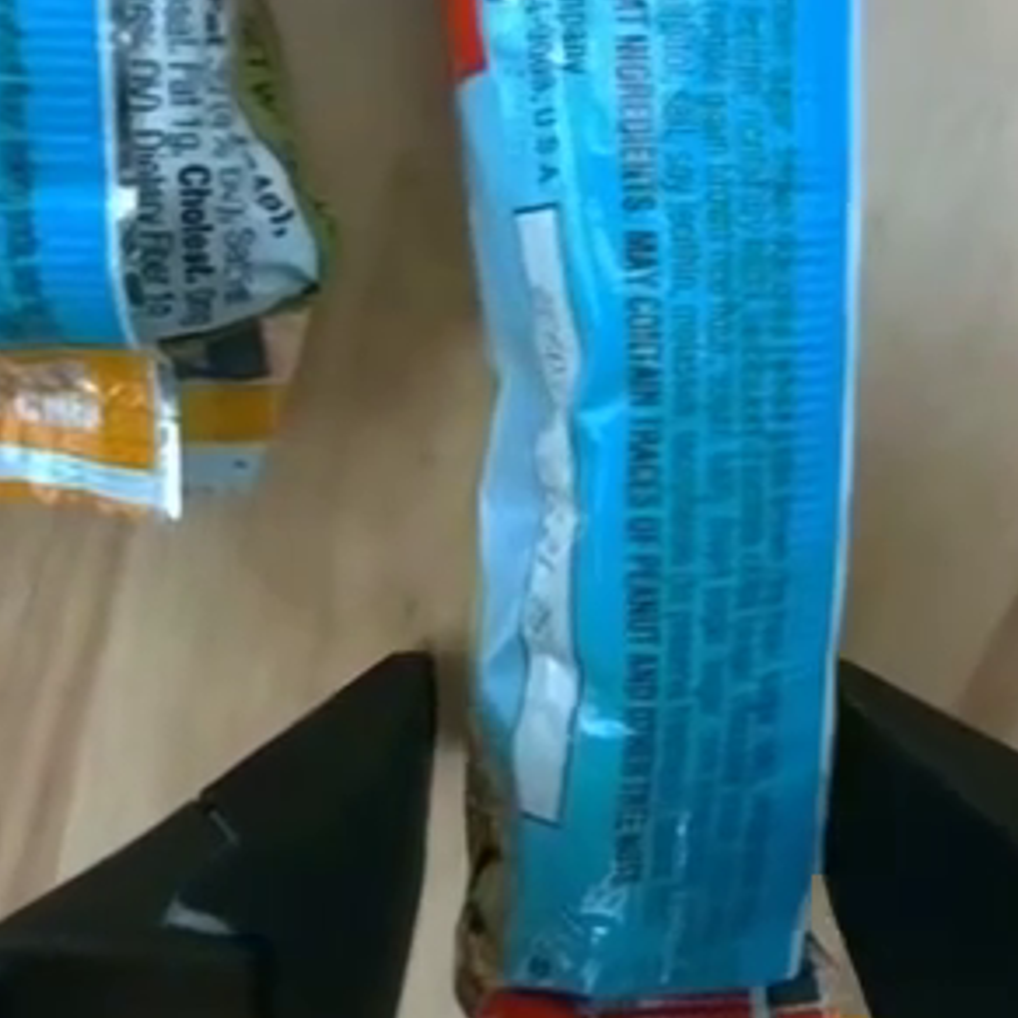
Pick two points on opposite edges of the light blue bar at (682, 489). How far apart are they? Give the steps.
True span ≈ 2.8 cm
Edge pixels: (481, 489), (848, 489)
Span in the image = 848 − 481 = 367 px
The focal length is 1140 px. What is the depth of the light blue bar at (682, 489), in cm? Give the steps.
Depth = focal length × true span ÷ span in the image = 1140 × 2.8 ÷ 367 = 8.7 cm
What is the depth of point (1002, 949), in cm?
7.0
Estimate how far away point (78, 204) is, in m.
0.076
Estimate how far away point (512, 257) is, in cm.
8.2
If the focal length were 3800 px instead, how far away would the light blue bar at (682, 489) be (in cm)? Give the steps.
Depth = focal length × true span ÷ span in the image = 3800 × 2.8 ÷ 367 = 29.0 cm
